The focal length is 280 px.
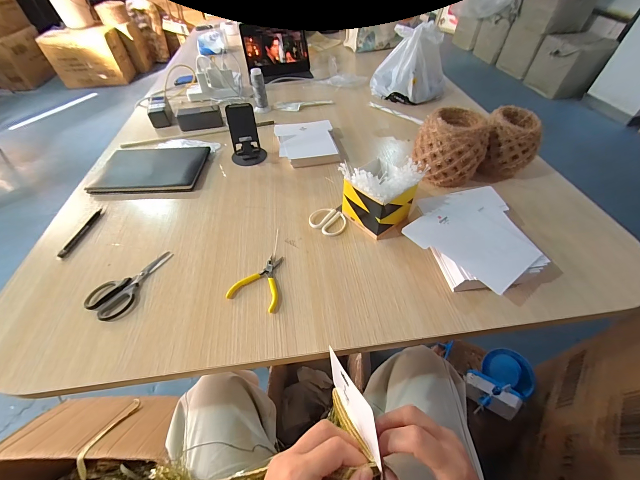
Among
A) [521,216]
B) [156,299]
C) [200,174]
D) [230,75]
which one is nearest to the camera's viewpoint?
[156,299]

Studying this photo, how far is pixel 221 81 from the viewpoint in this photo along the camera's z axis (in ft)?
3.398

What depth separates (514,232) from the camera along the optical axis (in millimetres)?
493

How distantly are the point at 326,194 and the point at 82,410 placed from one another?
2.847 feet

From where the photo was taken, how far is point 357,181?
0.483m

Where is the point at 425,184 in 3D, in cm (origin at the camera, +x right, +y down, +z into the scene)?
(25.5, -13.5, 66.8)

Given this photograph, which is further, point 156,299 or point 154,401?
point 154,401

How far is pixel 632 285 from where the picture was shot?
458 mm

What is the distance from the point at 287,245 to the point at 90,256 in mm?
387

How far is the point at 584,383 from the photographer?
71.1 centimetres

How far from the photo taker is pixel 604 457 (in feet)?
1.750

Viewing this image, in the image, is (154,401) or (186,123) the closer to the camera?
(154,401)

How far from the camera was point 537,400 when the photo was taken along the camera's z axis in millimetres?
858

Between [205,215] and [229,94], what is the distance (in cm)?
63.3

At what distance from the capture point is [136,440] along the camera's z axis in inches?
24.93

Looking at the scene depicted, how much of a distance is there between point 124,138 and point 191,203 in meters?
0.450

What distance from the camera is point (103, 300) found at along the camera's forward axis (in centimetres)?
47.0

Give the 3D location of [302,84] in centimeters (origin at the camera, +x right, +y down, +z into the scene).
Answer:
(-7.0, -61.8, 110.0)

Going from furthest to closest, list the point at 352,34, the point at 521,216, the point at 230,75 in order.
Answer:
the point at 352,34 → the point at 230,75 → the point at 521,216

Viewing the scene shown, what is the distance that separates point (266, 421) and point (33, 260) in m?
0.567

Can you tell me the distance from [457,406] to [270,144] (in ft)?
2.558

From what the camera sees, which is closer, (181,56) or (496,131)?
(496,131)

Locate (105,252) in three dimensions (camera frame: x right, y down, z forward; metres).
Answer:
(-0.428, 0.024, 0.553)
